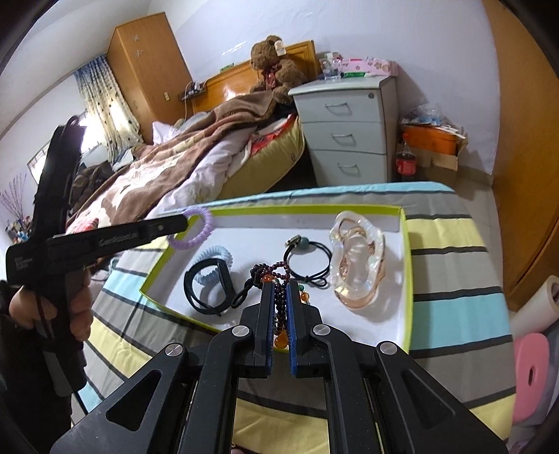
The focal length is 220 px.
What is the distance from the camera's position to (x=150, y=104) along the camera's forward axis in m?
1.514

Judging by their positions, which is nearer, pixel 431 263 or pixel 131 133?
pixel 431 263

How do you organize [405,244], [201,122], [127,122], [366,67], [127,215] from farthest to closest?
[127,122]
[201,122]
[366,67]
[127,215]
[405,244]

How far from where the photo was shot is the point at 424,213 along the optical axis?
21.7cm

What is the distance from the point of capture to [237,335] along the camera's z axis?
0.074m

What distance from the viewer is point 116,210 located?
75.9 centimetres

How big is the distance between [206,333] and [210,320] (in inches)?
0.59

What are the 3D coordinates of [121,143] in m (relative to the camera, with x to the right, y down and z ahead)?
(-1.930, -1.127, 1.943)

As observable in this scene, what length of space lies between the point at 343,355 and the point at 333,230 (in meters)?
0.137

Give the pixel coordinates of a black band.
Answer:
(206, 286)

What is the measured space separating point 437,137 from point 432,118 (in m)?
0.145

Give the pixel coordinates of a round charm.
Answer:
(307, 258)

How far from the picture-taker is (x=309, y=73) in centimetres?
97.1

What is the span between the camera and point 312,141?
934 millimetres

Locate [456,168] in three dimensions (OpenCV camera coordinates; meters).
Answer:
(0.805, -0.300, 0.684)

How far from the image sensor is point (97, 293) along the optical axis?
17.19 inches

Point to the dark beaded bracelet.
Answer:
[275,275]

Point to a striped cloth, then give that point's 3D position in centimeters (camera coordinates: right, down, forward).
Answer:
(454, 272), at (17.0, 3.7, 15.4)

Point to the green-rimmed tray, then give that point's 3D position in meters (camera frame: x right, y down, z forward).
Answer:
(406, 279), at (0.105, 0.037, 0.151)

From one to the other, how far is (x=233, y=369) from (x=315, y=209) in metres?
0.199

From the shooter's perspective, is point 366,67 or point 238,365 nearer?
point 238,365

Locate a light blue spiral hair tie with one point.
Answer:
(213, 265)

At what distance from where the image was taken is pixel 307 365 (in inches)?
2.57
